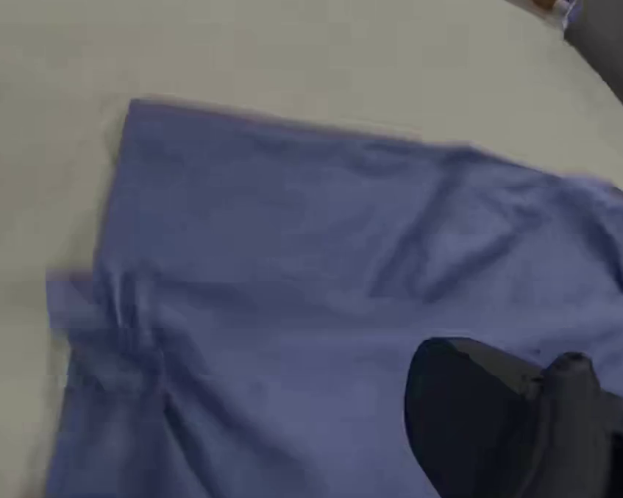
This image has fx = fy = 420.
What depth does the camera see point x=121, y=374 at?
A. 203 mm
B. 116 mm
A.

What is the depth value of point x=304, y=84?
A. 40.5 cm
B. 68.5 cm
A.

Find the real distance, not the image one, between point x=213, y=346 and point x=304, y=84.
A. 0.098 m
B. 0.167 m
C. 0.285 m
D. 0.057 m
C.

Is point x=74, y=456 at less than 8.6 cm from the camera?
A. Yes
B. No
B.

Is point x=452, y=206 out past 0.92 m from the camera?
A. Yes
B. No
B.

